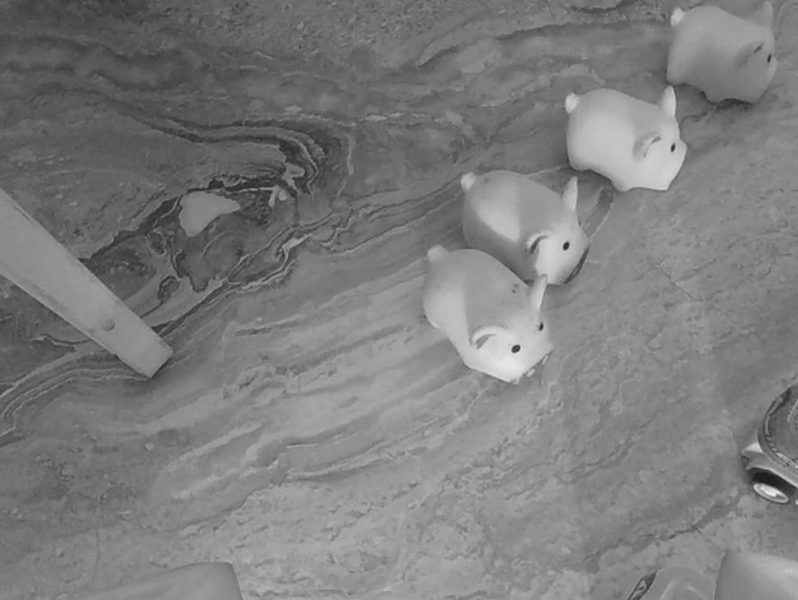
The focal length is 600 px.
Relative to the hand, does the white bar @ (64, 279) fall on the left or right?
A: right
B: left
B: left
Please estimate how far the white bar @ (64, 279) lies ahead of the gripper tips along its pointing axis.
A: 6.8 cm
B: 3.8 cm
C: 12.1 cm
A: 6.8 cm
